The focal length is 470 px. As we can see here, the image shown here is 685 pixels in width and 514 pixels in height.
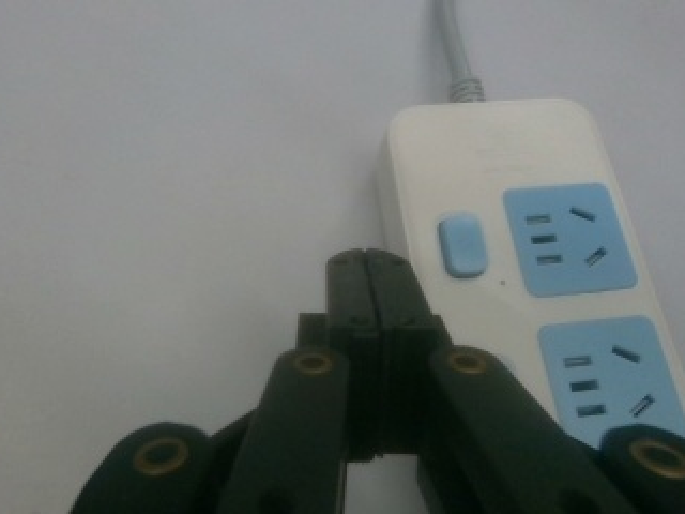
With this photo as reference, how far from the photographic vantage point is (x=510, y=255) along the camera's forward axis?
0.451ft

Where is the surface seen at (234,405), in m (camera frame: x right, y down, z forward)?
(-0.034, 0.047, 0.144)

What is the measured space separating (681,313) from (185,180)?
7.28 inches

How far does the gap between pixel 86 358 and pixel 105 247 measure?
38 millimetres

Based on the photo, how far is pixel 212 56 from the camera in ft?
0.609

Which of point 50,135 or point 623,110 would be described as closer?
point 50,135

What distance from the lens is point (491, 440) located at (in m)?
0.057

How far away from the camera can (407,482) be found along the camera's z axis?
139 mm

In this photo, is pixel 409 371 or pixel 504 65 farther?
pixel 504 65

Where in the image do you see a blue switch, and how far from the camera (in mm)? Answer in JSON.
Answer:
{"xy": [461, 245], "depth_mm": 137}

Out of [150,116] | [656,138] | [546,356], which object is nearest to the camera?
[546,356]

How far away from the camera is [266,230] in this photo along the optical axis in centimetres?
16.4

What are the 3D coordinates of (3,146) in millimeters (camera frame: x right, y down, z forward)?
(-125, -41, 164)

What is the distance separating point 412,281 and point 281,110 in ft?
0.368

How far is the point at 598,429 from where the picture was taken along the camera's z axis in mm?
123

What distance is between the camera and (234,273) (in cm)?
15.8

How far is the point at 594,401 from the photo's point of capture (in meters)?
0.125

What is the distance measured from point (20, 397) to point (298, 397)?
0.399 feet
